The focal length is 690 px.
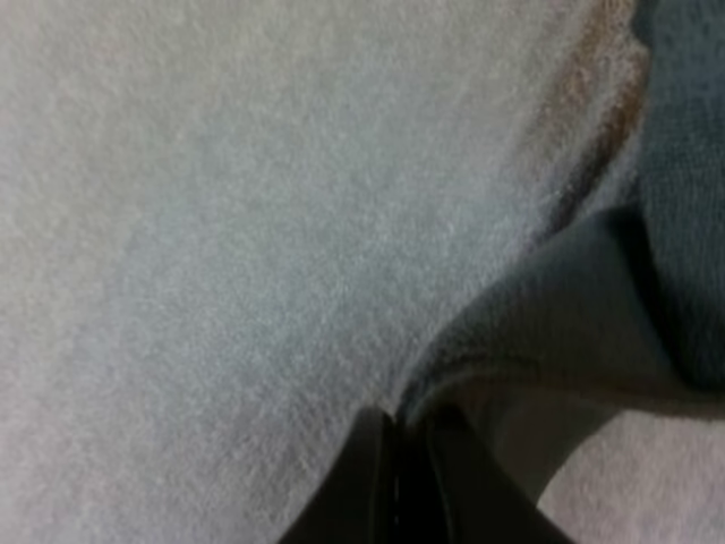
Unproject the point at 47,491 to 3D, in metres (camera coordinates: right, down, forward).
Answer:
(-0.206, 0.129, 0.434)

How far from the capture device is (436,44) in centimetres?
41.2

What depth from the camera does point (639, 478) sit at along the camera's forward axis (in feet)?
1.197

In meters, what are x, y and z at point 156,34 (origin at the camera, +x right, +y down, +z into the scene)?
(-0.143, -0.163, 0.453)

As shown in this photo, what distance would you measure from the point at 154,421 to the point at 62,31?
10.60 inches

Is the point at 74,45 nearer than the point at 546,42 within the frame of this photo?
No

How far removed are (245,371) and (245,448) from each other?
0.045 metres

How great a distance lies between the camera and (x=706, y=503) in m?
0.357

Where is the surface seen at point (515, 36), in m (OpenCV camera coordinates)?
(0.081, -0.143, 0.402)

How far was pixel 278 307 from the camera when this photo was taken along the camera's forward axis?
41.5 centimetres

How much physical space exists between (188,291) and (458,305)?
167 mm

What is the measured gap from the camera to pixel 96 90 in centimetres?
45.8

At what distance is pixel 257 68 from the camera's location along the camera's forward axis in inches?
17.12

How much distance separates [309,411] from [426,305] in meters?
0.093

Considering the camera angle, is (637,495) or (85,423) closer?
(637,495)

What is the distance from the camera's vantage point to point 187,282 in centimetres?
42.9

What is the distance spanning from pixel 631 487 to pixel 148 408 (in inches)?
11.08

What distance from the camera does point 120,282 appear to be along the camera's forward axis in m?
0.439

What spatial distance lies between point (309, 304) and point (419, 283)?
6.7 centimetres

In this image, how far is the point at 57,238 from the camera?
0.452 metres
